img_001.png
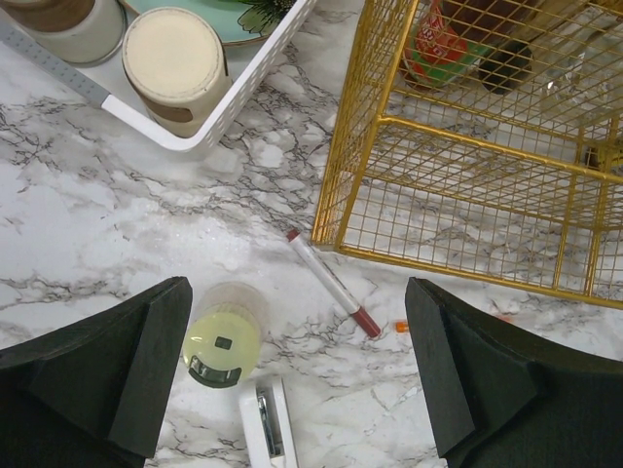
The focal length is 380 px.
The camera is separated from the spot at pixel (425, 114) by 36.7 cm.
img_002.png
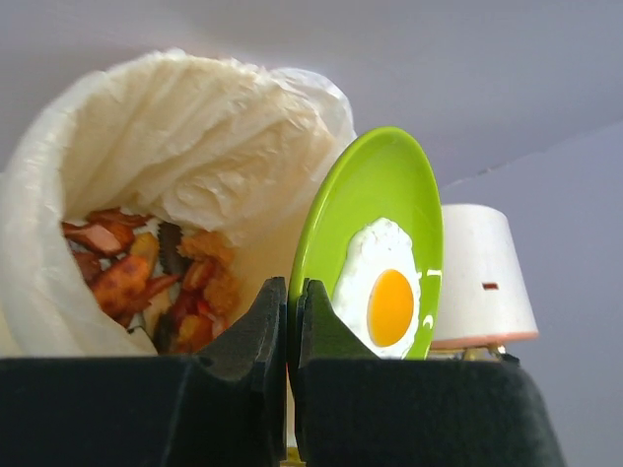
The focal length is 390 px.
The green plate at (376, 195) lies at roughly 18.8 cm from the camera.
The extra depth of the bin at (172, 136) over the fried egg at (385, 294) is 10.0 cm.
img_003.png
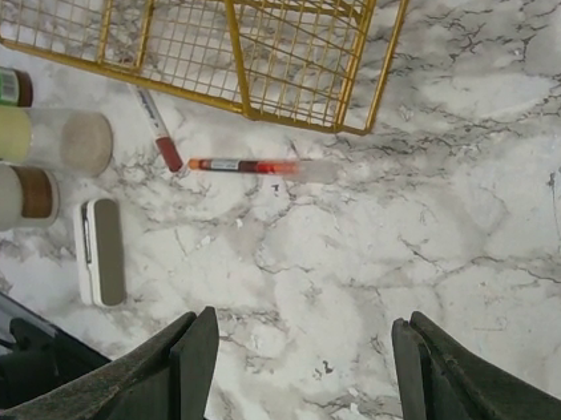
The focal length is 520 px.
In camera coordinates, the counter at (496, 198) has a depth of 29.1 cm.
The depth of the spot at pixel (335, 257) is 36.2 cm.
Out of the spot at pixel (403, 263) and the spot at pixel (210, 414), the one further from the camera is the spot at pixel (210, 414).
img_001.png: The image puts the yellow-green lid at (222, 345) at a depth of 23.2 cm.
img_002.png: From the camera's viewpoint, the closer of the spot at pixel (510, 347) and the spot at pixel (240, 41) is the spot at pixel (240, 41).
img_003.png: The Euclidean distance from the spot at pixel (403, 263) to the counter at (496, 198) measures 7.2 cm.
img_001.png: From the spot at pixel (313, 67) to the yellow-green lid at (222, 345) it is 26.1 cm.
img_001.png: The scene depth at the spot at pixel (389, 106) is 36.2 cm.
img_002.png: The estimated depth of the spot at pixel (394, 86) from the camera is 35.3 cm.
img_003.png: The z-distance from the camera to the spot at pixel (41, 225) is 59.2 cm.
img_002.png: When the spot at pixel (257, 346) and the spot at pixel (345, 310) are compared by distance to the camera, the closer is the spot at pixel (257, 346).
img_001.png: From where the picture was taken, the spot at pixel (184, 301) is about 14.1 cm away.
